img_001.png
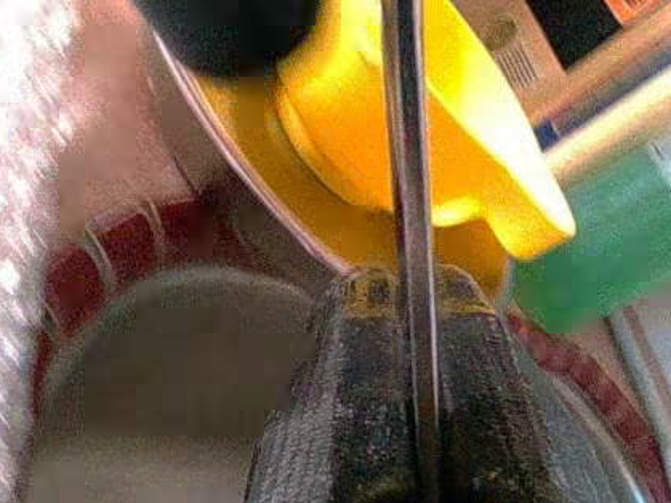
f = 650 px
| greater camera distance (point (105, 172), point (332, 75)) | Point (332, 75). |
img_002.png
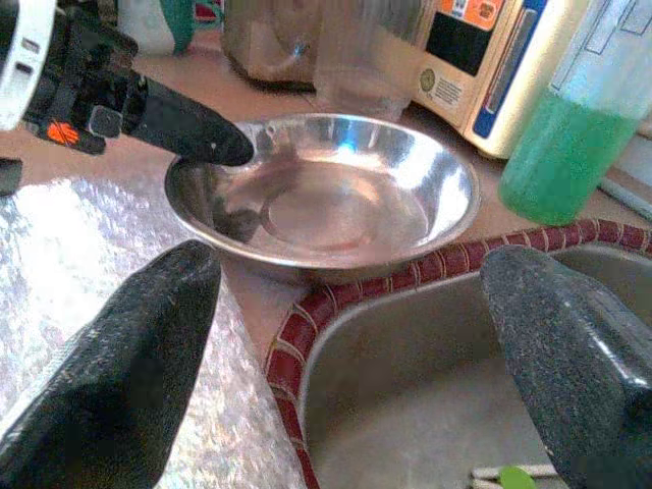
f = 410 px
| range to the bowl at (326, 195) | 26.5 cm. |
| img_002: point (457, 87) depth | 33.9 cm. |
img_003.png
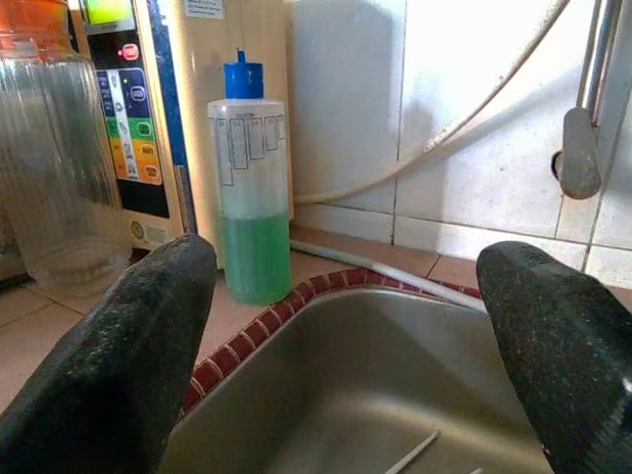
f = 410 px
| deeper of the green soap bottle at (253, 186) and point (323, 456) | Point (323, 456). |
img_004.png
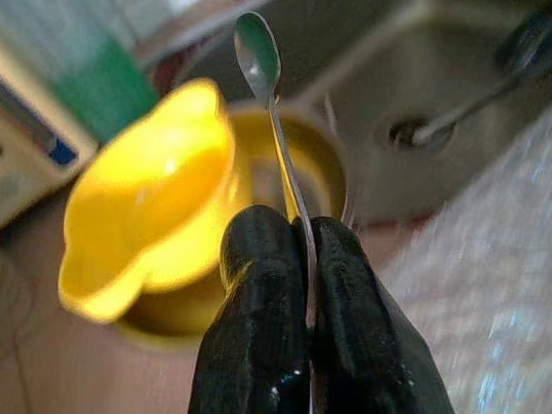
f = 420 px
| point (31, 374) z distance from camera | 24.7 cm. |
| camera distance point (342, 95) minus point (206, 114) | 28.8 cm. |
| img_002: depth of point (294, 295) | 20.0 cm. |
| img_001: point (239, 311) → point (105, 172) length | 6.8 cm. |
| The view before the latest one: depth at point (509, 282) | 8.7 cm. |
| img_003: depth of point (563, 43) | 34.2 cm. |
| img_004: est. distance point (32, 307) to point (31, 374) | 5.1 cm. |
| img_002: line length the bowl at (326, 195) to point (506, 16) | 18.4 cm. |
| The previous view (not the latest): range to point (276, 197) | 33.6 cm. |
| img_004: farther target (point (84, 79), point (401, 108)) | Point (401, 108). |
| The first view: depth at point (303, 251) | 15.2 cm. |
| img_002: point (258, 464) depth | 11.8 cm. |
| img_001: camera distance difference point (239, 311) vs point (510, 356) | 13.7 cm. |
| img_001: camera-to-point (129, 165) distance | 16.5 cm. |
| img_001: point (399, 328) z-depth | 7.3 cm. |
